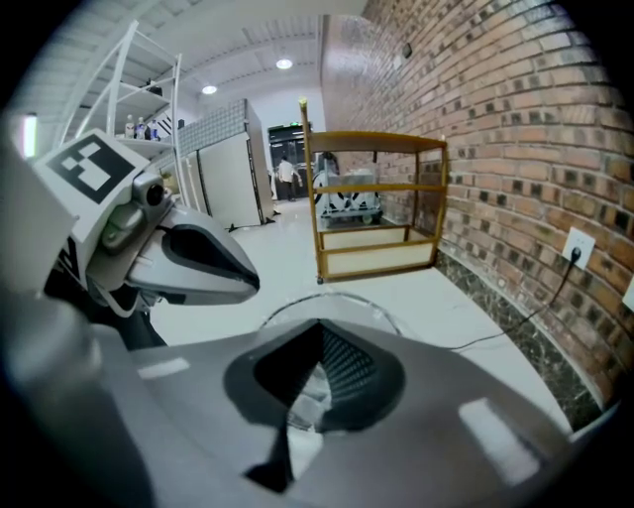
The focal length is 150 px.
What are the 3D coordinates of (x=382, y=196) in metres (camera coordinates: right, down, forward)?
(0.630, -0.513, 1.368)

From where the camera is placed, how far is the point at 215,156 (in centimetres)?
168.5

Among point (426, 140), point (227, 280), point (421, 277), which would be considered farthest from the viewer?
point (421, 277)

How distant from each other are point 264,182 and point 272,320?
241.2 centimetres

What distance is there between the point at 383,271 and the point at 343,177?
3.258 feet

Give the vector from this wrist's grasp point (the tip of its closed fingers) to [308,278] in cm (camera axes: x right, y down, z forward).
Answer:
(-4.9, 10.6, 70.0)

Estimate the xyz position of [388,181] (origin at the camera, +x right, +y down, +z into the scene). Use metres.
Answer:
(0.625, -0.607, 1.203)

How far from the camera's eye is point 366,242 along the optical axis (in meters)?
0.967

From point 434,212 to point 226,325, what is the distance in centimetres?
119.0

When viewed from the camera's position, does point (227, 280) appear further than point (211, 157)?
No

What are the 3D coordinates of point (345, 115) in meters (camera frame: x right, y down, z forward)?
(0.457, -2.305, 2.069)

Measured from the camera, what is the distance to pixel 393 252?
2.248 ft

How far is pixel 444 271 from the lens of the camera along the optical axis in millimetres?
667

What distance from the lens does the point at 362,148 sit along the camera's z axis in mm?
668

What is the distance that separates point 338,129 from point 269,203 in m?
2.227

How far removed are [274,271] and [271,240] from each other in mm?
605

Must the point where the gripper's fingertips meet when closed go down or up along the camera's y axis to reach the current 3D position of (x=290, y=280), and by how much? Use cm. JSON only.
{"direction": "down", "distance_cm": 11.9}

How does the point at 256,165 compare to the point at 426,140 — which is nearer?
the point at 426,140

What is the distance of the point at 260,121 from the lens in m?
1.951

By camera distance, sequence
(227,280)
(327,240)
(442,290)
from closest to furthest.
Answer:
1. (227,280)
2. (442,290)
3. (327,240)

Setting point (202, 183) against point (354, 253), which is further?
point (202, 183)

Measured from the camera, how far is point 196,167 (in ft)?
5.705

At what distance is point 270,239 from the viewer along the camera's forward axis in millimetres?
1476

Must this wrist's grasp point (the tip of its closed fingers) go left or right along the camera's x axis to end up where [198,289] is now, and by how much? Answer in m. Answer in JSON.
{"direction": "left", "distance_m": 0.081}

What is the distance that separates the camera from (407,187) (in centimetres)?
56.4

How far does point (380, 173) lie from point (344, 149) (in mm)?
843

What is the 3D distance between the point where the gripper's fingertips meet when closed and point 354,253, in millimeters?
599
